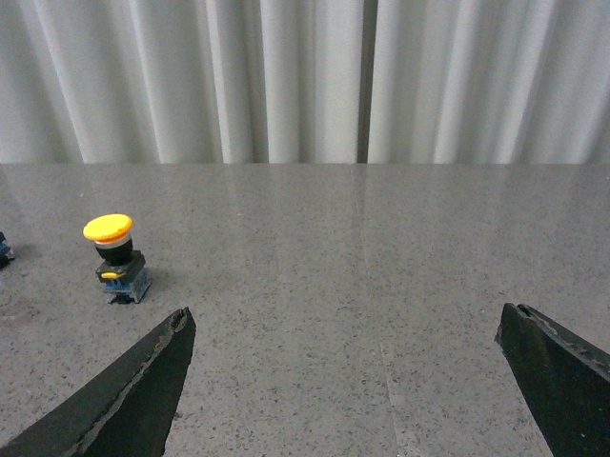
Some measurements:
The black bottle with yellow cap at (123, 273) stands 0.08 meters high.
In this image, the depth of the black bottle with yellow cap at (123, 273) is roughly 0.33 meters.
